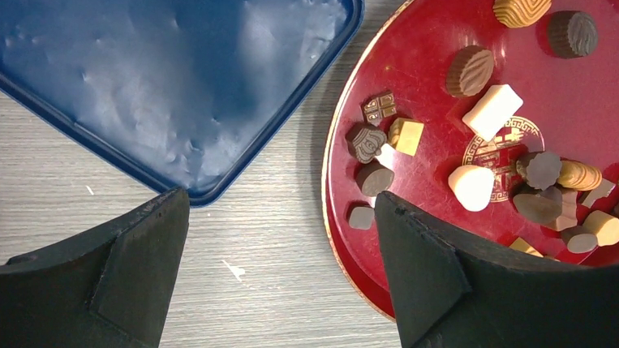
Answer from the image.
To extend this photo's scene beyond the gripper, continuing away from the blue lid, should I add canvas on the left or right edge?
right
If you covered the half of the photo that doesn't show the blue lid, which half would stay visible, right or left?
left
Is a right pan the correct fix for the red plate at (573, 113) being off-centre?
yes
